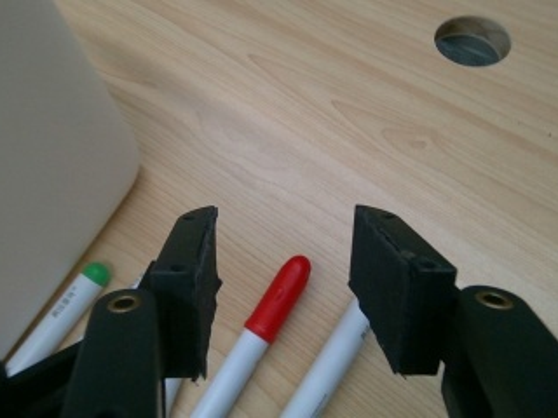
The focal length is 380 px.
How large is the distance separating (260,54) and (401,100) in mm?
106

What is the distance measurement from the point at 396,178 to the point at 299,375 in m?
0.12

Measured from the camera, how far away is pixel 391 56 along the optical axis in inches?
10.71

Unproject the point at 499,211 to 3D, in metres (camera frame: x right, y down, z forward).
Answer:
(0.122, 0.001, 0.219)

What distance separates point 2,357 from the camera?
0.595 feet

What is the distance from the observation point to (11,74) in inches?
4.97

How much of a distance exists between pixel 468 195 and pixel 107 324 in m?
0.21

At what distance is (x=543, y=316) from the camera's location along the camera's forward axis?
195 millimetres

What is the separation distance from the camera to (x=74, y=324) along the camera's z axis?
0.20m

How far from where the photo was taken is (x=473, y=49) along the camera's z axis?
0.28 metres

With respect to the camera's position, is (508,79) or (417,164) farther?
(508,79)

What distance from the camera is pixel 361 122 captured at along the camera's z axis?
249mm

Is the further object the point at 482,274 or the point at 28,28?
the point at 482,274

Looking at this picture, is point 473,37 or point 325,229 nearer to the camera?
point 325,229

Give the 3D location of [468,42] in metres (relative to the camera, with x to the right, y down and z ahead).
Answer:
(0.138, -0.122, 0.287)

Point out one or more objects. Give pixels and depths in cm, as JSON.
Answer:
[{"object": "red-capped white marker", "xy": [267, 328], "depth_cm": 18.3}, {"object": "green-capped white marker", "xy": [61, 314], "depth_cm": 18.9}]

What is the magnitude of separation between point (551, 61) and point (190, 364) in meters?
0.30

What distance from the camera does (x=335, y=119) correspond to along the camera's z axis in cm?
25.1
